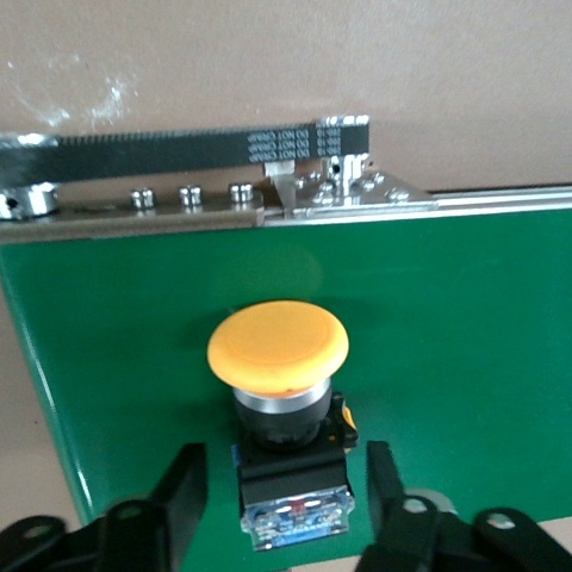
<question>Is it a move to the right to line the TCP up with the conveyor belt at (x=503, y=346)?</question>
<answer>Yes</answer>
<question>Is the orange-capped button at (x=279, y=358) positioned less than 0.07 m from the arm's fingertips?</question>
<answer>Yes</answer>
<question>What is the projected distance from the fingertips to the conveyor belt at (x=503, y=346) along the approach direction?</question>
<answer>7 mm</answer>
